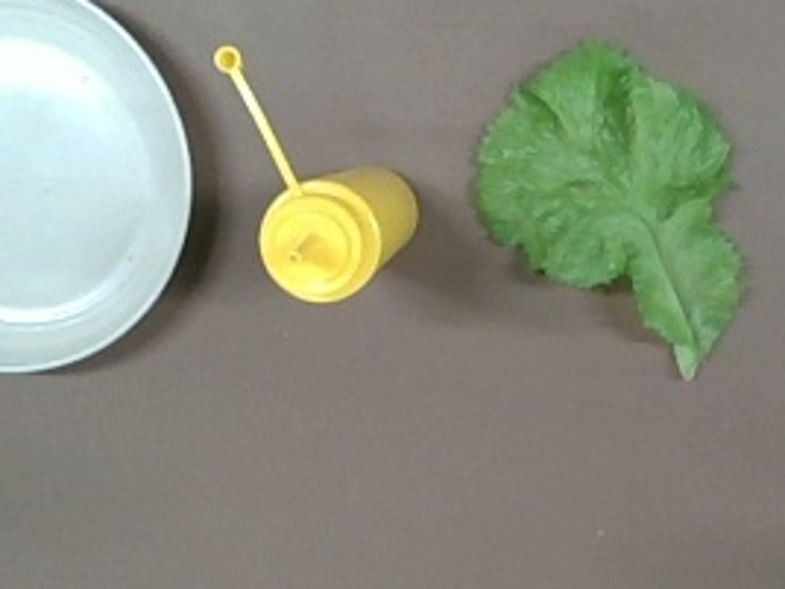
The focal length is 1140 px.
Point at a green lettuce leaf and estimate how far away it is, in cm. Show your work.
Pixel: (604, 165)
Endpoints: (508, 105), (742, 275)
Size in pixels = √((742 − 508)² + (275 − 105)²) = 289 px
Real size ≈ 14.4 cm
Distance from the camera = focal length × real size / size in pixels = 1140 × 14.4 / 289 = 56.8 cm
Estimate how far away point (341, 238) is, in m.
0.429
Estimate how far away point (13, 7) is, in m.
0.556
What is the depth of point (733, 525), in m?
0.595
